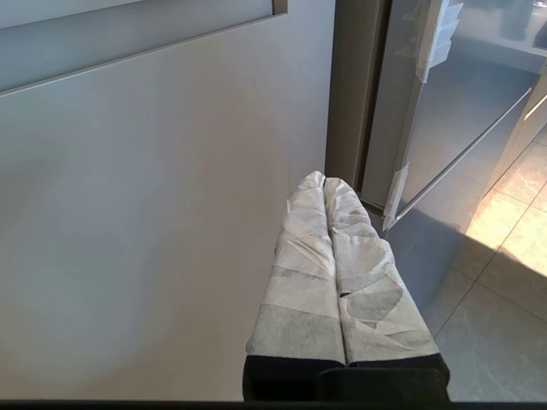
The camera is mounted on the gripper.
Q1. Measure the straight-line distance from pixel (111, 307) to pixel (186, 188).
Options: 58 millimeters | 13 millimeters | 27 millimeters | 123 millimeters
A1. 123 millimeters

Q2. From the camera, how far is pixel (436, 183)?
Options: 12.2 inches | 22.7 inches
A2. 22.7 inches

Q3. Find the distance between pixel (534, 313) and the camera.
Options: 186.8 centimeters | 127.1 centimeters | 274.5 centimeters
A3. 127.1 centimeters

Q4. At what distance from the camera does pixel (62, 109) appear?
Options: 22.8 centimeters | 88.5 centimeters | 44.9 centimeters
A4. 22.8 centimeters

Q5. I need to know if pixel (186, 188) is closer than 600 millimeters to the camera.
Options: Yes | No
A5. Yes

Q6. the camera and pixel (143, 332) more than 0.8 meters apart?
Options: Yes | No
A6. No

